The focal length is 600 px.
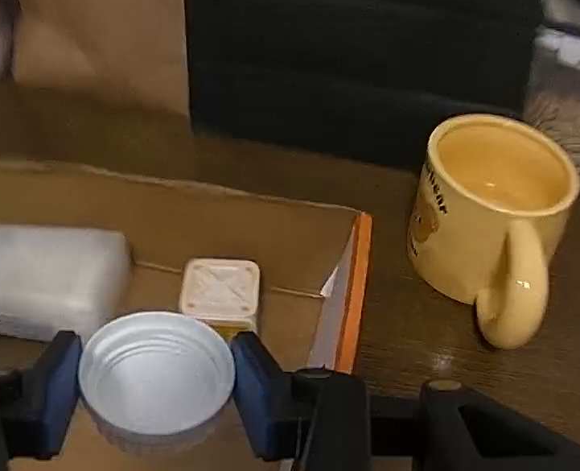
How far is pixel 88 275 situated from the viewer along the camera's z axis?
0.31 meters

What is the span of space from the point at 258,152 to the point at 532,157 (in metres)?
0.21

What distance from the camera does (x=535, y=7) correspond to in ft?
1.15

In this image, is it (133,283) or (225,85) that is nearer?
(133,283)

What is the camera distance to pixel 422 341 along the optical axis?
33.7cm

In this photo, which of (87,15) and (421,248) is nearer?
(421,248)

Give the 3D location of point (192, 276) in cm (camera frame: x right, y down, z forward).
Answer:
(-5.2, 2.2, 31.9)

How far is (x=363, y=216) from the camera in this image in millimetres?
303

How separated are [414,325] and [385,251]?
0.06 meters

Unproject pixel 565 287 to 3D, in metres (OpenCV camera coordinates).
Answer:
(0.186, 0.036, 0.370)

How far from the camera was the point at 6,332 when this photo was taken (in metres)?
0.30

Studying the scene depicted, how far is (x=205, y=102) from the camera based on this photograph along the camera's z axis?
47.0cm

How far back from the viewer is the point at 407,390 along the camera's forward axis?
31.2 cm

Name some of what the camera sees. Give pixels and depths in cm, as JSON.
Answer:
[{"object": "beige plug adapter", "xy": [220, 287], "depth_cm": 31.5}, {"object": "white screw lid", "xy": [155, 376], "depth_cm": 13.4}]

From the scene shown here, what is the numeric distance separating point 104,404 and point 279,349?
0.671ft

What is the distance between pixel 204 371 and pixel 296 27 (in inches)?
12.86

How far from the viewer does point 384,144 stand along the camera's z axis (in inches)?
17.54

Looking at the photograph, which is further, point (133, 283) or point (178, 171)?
point (178, 171)
